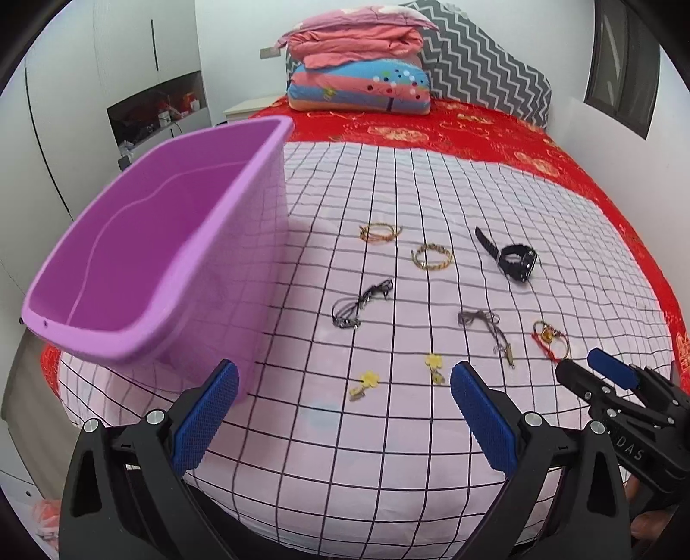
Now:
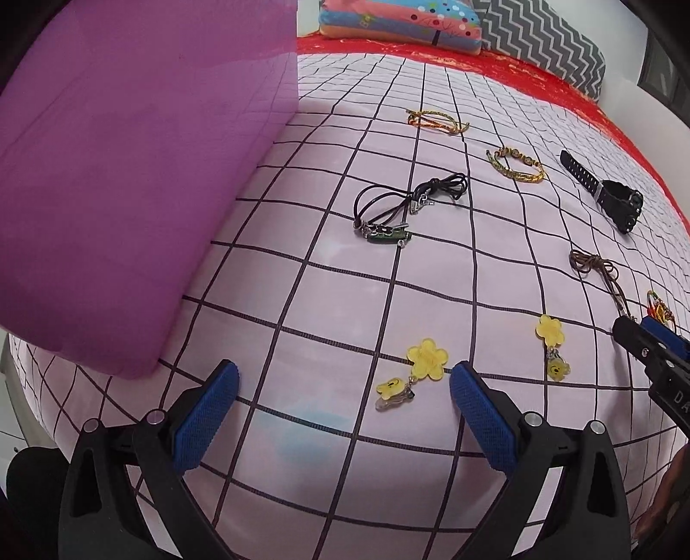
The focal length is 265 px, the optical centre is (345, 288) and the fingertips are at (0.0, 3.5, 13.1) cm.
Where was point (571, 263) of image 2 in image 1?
[458, 320]
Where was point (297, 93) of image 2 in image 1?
[287, 211]
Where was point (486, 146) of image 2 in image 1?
[411, 245]
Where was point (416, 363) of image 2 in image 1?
[364, 381]
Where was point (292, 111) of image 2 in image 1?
[286, 230]
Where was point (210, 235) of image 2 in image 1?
[261, 330]
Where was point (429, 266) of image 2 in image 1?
[370, 337]
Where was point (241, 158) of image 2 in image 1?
[266, 280]
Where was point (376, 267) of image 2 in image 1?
[344, 340]
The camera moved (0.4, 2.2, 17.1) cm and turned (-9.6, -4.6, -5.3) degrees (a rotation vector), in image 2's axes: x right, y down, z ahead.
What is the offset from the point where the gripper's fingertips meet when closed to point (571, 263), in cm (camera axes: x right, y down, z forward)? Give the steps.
Same point in image 1: (458, 320)
Lens distortion: too large to triangulate
Depth ≈ 14.2 cm
Right of the camera ≈ 16.7 cm
Down from the camera ≈ -1.8 cm
Offset = (right, down, depth) − fingertips = (16.7, -1.8, 14.2) − (0.0, 3.5, 13.1) = (16.7, -5.3, 1.1) cm
Would the fingertips close on that exact spot? no
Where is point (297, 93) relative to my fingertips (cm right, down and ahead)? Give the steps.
Same point in image 1: (287, 211)
Lens distortion: too large to triangulate
Depth ≈ 22.3 cm
Right of the camera ≈ -5.1 cm
Down from the camera ≈ -20.8 cm
Offset = (right, down, depth) − fingertips = (-5.1, -20.8, 22.3) − (0.0, 3.5, 13.1) = (-5.1, -24.3, 9.2) cm
Would the fingertips close on that exact spot? no
